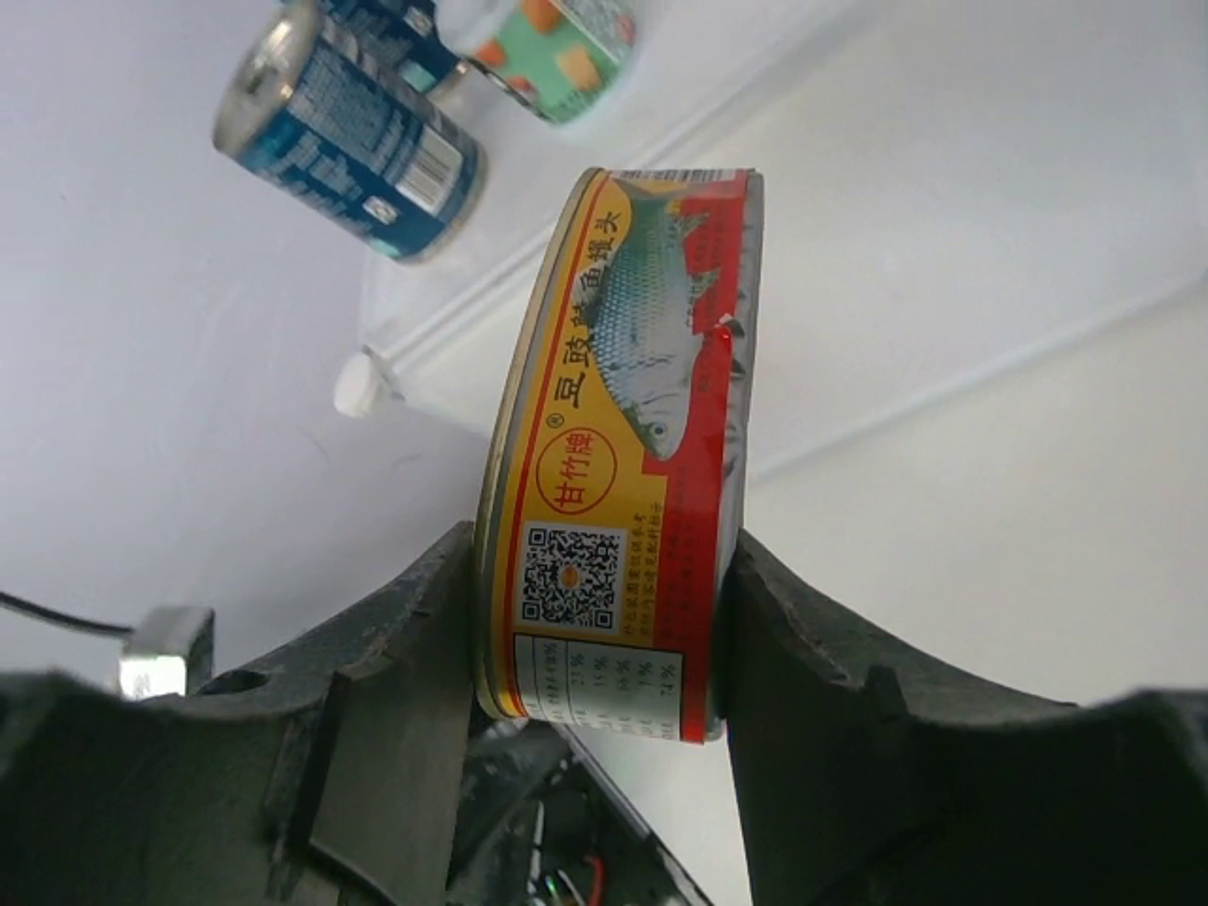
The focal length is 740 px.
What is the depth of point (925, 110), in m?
0.291
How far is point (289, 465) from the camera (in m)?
0.660
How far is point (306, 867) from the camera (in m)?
0.066
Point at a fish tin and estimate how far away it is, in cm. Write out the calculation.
Position in the image: (610, 510)
Edges: (494, 435), (744, 458)
Span in pixels = √((744 − 494)² + (458 − 435)²) = 251 px
Physical span ≈ 4.5 cm
Distance = focal length × physical span ÷ span in pixels = 740 × 4.5 ÷ 251 = 13.3 cm
